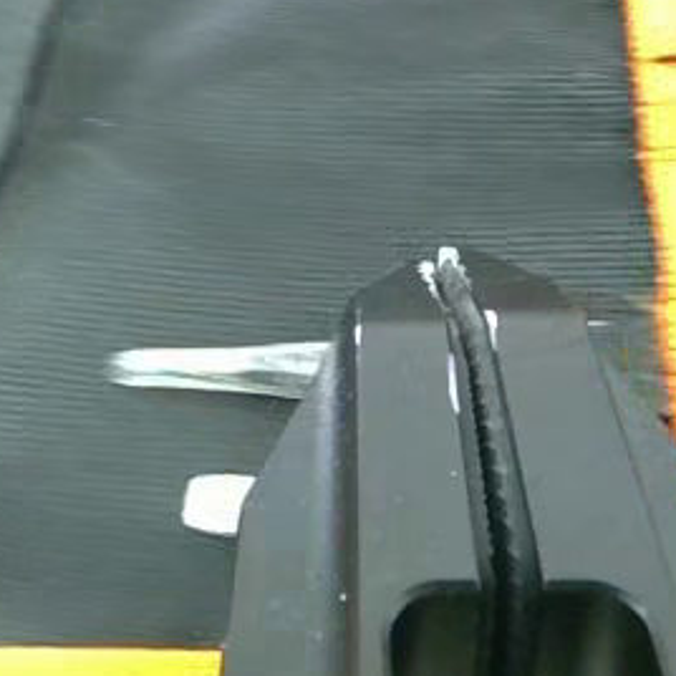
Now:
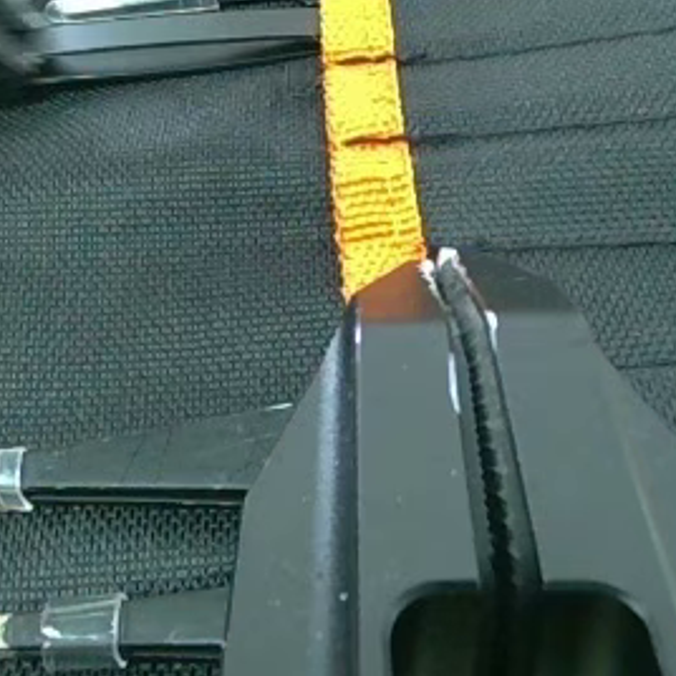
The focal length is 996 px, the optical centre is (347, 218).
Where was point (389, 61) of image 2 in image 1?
out of view
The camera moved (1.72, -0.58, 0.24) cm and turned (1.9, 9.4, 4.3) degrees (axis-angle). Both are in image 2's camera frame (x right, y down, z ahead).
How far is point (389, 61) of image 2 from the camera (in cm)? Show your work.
In image 1: out of view, so can't triangulate
Estimated depth ≈ 13.4 cm
